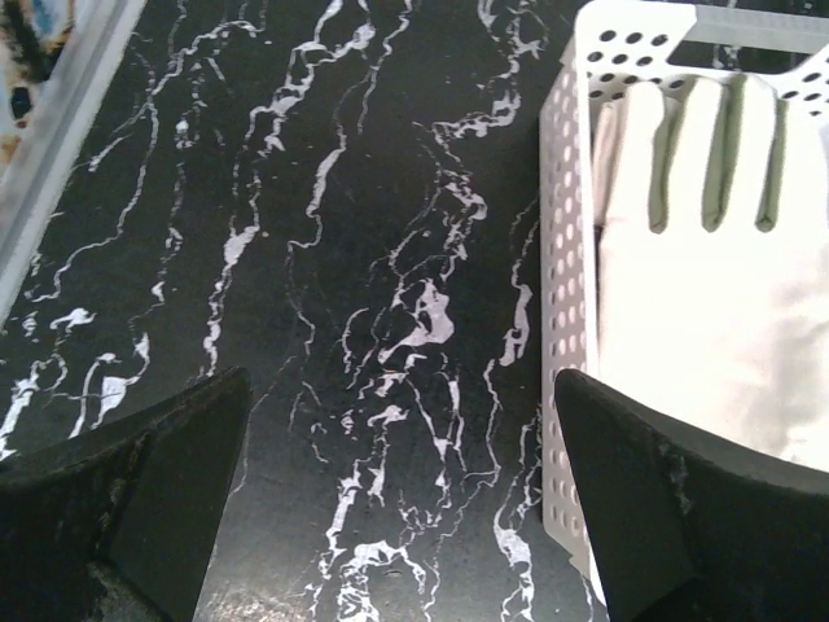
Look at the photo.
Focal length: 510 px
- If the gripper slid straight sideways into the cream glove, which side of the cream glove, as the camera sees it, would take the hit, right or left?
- Left
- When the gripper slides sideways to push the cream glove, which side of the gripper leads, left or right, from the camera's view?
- Right
